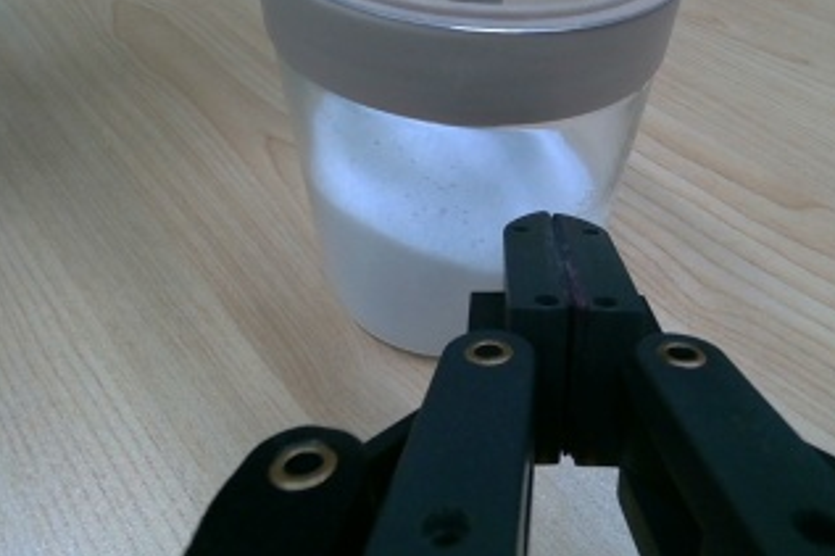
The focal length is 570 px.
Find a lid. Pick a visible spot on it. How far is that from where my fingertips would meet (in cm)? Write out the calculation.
Where the fingertips would meet: pixel (547, 275), depth: about 11.2 cm
Lid: pixel (470, 25), depth: about 8.0 cm
Ahead = object depth - fingertip depth = 8.0 - 11.2 = -3.2 cm
Right of the fingertips: about -1.3 cm
Down from the fingertips: about -3.7 cm
Distance = sqrt(ahead^2 + right^2 + down^2) = sqrt((-3.2)^2 + (-1.3)^2 + (-3.7)^2) = 5.1 cm
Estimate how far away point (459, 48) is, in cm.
8.1
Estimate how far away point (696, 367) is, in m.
0.07
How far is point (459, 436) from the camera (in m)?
0.06
